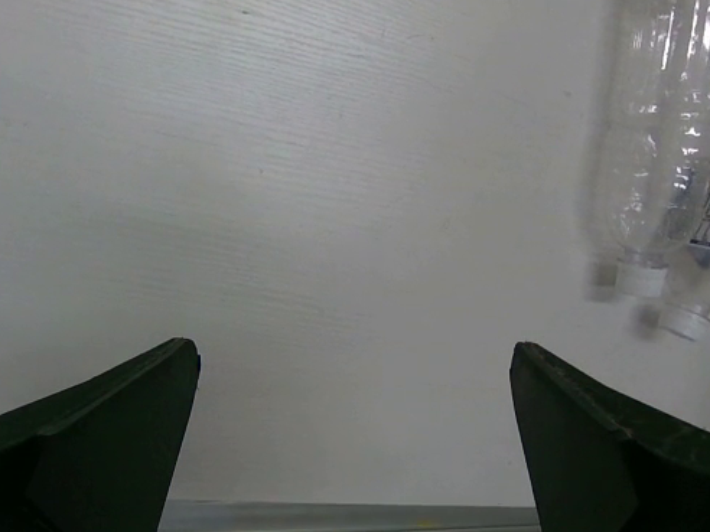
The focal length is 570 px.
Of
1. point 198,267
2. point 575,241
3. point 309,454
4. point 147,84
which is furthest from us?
point 575,241

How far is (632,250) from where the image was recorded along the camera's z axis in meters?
0.38

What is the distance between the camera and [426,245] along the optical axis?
0.37 metres

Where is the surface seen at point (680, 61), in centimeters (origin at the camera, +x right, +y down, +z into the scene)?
(20.2, -12.7, 34.8)

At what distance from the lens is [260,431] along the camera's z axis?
1.181ft

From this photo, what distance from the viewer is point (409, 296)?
371 mm

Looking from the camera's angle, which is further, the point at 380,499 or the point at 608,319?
the point at 608,319

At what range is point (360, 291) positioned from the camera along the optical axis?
362mm

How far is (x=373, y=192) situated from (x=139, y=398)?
0.25 metres

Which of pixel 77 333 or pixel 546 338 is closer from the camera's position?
pixel 77 333

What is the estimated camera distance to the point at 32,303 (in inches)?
12.22

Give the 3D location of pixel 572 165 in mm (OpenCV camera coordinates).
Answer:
(150, -70, 389)

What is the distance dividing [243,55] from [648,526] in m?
0.30

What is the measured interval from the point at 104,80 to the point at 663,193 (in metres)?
0.34

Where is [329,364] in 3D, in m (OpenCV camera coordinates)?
(-0.016, 0.063, 0.365)

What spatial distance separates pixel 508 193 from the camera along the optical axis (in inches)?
14.90

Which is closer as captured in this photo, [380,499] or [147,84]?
[147,84]

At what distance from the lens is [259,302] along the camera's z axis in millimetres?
345

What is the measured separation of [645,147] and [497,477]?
0.844 feet

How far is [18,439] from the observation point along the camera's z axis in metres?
0.08

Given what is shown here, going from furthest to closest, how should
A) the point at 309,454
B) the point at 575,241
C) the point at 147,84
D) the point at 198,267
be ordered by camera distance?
the point at 575,241
the point at 309,454
the point at 198,267
the point at 147,84

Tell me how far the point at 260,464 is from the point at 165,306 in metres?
0.12

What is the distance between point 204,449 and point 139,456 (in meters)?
0.25
